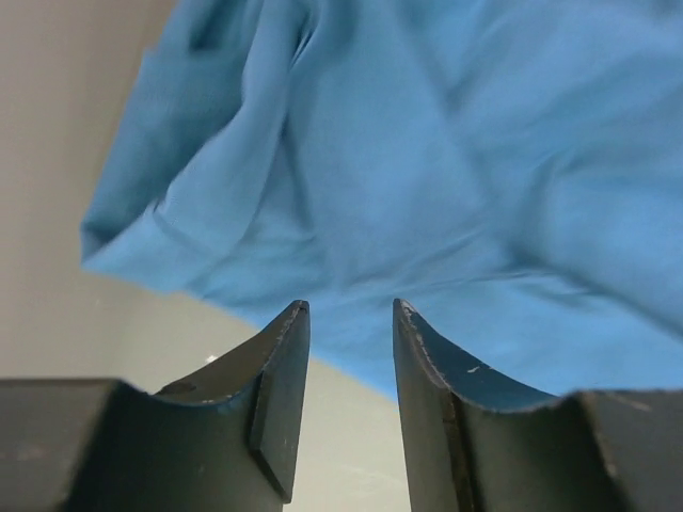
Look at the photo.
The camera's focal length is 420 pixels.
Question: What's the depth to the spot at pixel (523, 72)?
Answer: 0.203 m

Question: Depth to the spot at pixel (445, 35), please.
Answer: 0.202 m

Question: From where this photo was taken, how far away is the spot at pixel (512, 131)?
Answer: 0.209 m

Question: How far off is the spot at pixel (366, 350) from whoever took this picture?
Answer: 0.228 m

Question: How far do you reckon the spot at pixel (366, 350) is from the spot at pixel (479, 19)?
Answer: 0.177 m

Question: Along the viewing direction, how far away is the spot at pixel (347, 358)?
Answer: 0.230 m

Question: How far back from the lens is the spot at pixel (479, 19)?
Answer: 0.199 m

